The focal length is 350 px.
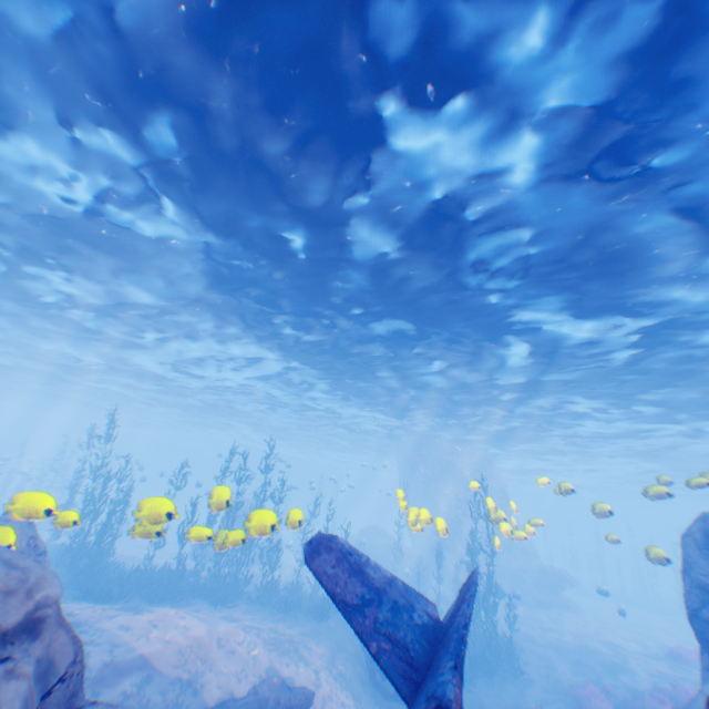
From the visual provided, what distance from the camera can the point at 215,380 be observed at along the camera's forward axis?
91.5 feet

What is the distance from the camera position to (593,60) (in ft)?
20.5

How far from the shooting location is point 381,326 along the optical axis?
635 inches

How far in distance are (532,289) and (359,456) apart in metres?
47.5

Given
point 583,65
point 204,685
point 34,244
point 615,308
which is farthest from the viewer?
point 34,244

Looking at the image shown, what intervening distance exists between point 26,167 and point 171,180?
4.47m

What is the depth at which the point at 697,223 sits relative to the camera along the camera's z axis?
8961mm

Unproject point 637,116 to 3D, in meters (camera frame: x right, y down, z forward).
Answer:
(5.56, -4.67, 6.97)

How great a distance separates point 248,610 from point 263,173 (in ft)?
60.7

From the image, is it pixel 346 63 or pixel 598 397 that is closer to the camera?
pixel 346 63

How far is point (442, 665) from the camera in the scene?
14.8ft

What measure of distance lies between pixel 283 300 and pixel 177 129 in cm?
750

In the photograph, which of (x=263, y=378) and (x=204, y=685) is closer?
(x=204, y=685)

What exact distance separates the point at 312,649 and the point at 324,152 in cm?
1751

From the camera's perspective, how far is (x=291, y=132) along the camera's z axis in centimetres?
825

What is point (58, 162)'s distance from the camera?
10031 mm

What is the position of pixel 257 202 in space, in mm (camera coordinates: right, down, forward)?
(-2833, -4451, 10359)

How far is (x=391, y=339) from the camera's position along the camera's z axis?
17203 mm

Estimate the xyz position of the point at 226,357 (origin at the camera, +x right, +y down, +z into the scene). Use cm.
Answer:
(-819, 18, 2270)

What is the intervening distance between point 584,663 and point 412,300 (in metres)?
20.1

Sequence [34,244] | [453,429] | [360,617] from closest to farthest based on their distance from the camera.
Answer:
[360,617] < [34,244] < [453,429]

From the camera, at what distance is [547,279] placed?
38.4 feet
